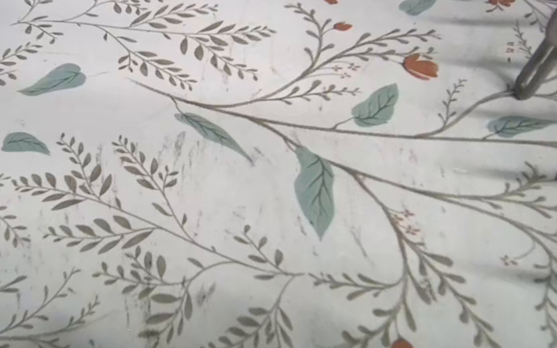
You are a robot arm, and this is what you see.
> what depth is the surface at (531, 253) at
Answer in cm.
18.4
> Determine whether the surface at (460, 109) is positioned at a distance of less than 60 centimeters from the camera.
yes
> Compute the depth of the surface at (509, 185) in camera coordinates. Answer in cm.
20.1
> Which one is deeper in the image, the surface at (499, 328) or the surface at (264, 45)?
surface at (264, 45)
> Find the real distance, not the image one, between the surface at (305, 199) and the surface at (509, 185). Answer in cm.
7.7
